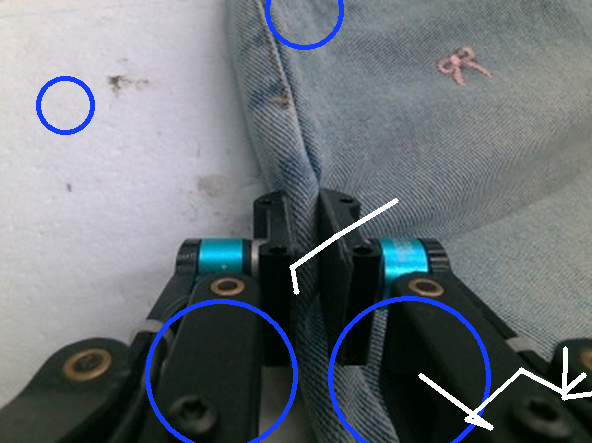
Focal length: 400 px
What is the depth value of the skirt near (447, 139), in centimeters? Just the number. 12.7
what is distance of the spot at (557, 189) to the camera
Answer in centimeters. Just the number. 15.0
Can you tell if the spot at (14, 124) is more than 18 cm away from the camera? no
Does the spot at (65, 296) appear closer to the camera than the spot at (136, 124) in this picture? yes
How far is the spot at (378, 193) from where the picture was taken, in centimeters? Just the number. 11.0
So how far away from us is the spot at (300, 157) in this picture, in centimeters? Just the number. 10.1
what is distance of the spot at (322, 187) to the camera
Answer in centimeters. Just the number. 10.3
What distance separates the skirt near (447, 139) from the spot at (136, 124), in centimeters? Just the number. 9.7
